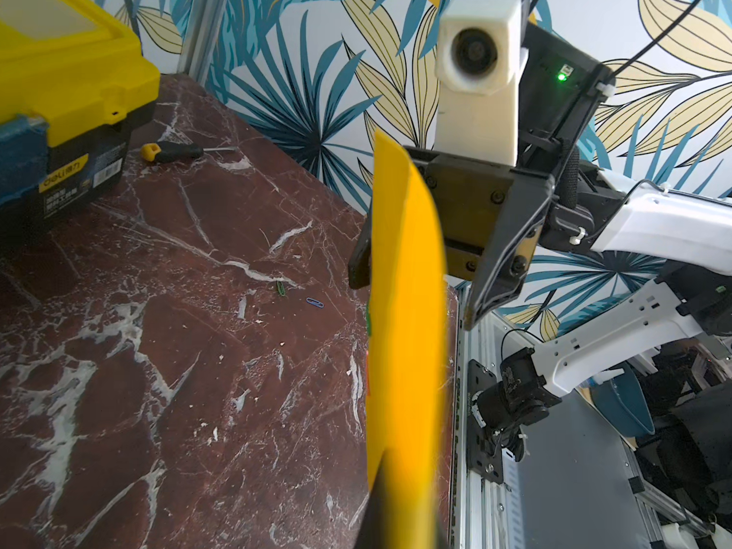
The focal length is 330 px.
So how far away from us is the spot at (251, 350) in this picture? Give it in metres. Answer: The camera is 0.419 metres from the spot at (251, 350).
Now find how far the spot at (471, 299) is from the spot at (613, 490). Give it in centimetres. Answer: Roughly 81.4 centimetres in a straight line.
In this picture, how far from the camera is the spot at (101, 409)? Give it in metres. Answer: 0.316 metres.
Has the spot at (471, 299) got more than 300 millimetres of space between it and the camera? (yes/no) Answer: No.
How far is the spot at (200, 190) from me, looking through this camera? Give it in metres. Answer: The spot at (200, 190) sits about 0.523 metres away.
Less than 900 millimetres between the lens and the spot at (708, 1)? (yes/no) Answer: Yes.
